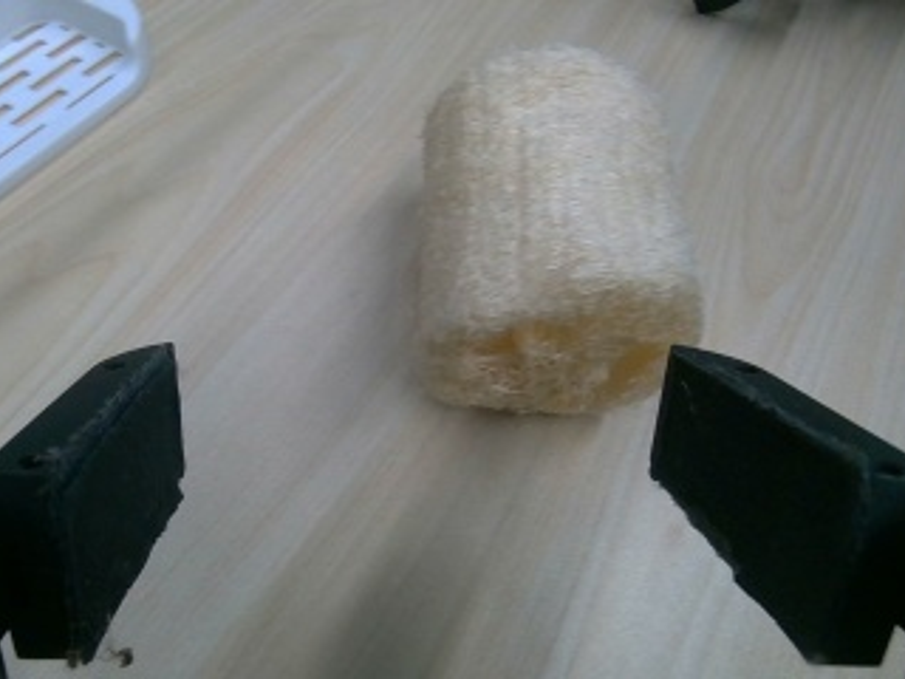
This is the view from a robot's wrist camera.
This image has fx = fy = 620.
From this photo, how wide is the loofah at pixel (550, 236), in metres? roughly 0.054 metres
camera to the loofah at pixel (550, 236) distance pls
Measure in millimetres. roughly 117 millimetres
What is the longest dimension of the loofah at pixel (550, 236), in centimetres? roughly 8.7 centimetres
